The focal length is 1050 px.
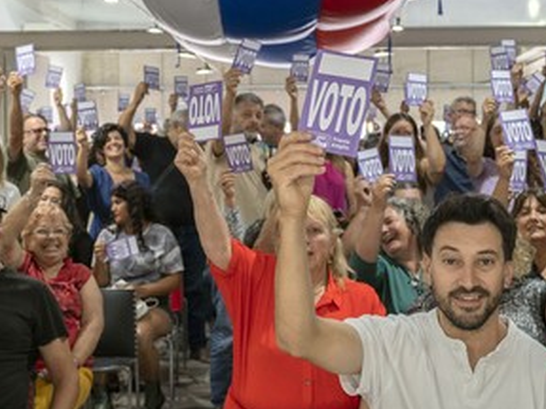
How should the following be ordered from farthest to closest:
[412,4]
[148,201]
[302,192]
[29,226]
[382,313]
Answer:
[412,4] → [148,201] → [29,226] → [382,313] → [302,192]

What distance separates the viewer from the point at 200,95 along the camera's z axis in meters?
3.93

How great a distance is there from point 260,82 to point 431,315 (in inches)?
751

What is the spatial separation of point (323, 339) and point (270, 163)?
39 centimetres

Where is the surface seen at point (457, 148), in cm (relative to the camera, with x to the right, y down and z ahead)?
(104, -31, 587)

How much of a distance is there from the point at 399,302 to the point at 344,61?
5.82 feet

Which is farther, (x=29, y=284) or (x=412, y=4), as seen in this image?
(x=412, y=4)

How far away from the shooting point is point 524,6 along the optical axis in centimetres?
1565

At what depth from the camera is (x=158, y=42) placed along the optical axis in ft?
43.0

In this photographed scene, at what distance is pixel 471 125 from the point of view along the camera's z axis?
5701 mm

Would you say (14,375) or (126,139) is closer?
(14,375)

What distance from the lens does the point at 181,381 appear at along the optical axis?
6.69 metres

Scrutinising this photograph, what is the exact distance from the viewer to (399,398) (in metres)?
2.19

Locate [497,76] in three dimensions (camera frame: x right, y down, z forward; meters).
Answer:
(1.28, -0.73, 5.96)

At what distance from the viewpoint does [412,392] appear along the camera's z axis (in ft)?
7.17

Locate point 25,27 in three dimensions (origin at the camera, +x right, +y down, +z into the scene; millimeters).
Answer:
(-4074, -2921, 17367)

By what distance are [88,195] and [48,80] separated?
2.67ft

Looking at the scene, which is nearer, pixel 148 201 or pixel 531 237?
pixel 531 237

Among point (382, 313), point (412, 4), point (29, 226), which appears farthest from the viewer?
point (412, 4)

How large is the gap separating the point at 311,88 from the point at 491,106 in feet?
12.5

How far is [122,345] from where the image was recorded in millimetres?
5125

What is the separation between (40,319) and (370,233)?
1.22 metres

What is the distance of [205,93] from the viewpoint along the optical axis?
3.93 m
